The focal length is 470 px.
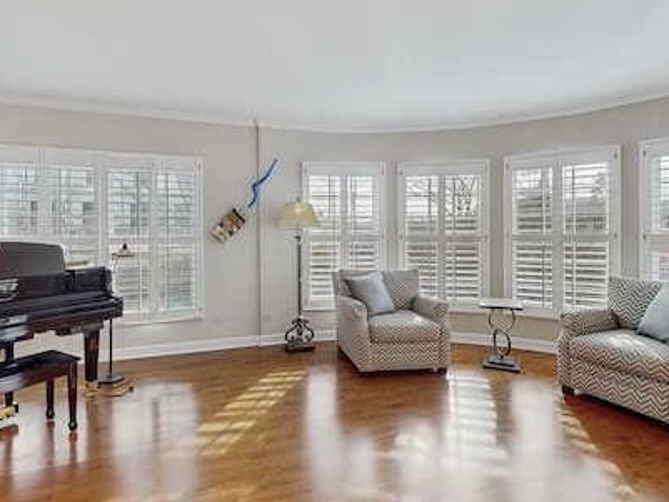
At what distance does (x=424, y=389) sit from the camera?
388 cm

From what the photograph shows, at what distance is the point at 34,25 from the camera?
2.61 meters

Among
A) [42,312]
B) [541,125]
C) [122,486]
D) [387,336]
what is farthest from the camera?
[541,125]

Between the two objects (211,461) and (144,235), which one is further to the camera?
(144,235)

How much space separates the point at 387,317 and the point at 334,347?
98 cm

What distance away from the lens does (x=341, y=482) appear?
244 cm

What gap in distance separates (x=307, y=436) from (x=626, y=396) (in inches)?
86.2

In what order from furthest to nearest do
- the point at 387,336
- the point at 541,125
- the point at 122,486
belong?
the point at 541,125
the point at 387,336
the point at 122,486

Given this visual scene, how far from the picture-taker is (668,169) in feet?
14.2

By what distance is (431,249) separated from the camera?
5470 millimetres

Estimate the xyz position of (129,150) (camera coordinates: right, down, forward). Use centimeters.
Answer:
(-204, -99, 446)

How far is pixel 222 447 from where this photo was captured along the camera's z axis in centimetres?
277

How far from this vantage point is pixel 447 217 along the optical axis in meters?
5.40

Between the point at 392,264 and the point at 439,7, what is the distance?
3.32m

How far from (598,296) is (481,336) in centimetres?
121

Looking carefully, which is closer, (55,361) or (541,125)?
(55,361)

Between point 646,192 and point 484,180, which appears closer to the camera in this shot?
point 646,192

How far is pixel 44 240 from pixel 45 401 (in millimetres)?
1504

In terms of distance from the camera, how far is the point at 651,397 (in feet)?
10.5

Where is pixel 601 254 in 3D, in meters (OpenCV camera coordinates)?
(2.55, 0.02, 4.73)

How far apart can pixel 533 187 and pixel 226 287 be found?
3407mm

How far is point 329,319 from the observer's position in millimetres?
5456

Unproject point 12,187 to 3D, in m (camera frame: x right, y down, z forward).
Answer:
(-2.91, -0.57, 3.99)
